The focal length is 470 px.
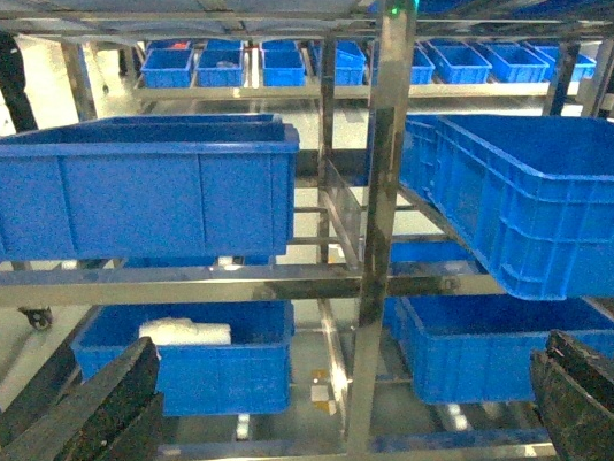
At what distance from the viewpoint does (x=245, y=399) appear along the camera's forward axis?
0.940 meters

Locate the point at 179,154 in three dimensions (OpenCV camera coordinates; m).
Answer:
(-0.174, -0.104, 0.640)

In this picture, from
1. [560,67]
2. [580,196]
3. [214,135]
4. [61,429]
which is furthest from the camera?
[560,67]

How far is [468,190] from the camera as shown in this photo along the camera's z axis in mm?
730

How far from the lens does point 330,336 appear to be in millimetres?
1282

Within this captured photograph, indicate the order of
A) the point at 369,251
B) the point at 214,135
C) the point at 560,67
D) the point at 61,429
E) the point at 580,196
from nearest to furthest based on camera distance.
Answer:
the point at 61,429, the point at 580,196, the point at 369,251, the point at 214,135, the point at 560,67

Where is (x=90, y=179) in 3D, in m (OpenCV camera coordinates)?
(-0.300, -0.070, 0.647)

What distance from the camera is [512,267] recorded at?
0.585 m

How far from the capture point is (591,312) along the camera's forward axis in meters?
1.030

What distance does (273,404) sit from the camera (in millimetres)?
947

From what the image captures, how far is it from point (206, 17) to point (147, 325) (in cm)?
56.7

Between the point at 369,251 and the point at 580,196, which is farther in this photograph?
the point at 369,251

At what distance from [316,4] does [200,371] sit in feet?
2.242

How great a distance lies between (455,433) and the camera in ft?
2.990

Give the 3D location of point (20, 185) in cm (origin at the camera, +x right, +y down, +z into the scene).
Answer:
(-39.8, -6.2, 64.7)

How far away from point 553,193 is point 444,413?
63.2cm

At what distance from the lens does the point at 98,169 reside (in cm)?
64.1

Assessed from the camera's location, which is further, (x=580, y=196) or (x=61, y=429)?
(x=580, y=196)

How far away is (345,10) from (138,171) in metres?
0.379

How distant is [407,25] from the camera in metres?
0.505

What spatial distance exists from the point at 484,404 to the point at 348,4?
84.2 cm

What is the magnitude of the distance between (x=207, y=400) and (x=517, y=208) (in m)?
0.699

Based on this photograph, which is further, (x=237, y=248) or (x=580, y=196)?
(x=237, y=248)
